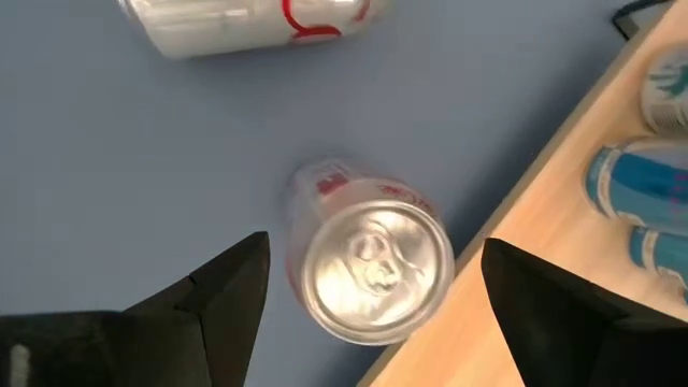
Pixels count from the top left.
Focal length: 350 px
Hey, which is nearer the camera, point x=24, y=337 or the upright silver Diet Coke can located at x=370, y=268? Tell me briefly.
Looks like point x=24, y=337.
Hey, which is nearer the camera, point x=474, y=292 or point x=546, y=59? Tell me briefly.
Looks like point x=474, y=292.
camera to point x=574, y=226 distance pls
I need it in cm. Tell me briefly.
It's 23.4 cm away.
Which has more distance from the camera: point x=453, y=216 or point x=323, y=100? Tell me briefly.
Point x=453, y=216 is further.
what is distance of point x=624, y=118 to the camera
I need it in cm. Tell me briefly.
The depth is 21.7 cm.
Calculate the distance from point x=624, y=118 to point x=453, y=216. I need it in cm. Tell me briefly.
12.4 cm or so.
